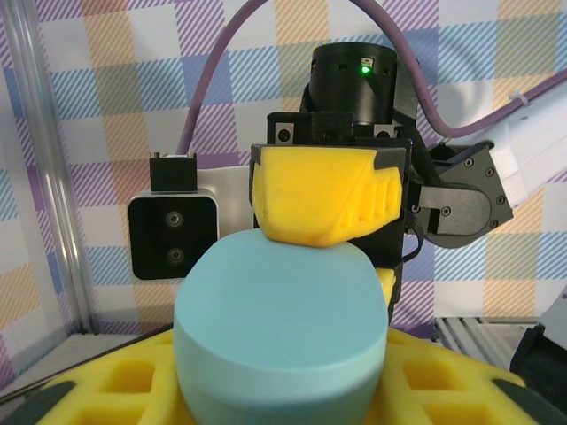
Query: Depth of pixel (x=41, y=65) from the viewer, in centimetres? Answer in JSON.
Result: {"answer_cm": 65.5}
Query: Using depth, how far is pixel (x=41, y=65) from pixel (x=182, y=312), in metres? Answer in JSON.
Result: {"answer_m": 0.797}
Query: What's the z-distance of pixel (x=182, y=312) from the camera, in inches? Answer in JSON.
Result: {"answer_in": 2.3}
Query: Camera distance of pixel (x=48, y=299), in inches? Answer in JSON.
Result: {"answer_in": 27.1}
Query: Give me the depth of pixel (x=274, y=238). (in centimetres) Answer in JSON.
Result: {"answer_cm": 8.5}
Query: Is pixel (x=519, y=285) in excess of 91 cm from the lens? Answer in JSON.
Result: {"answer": false}
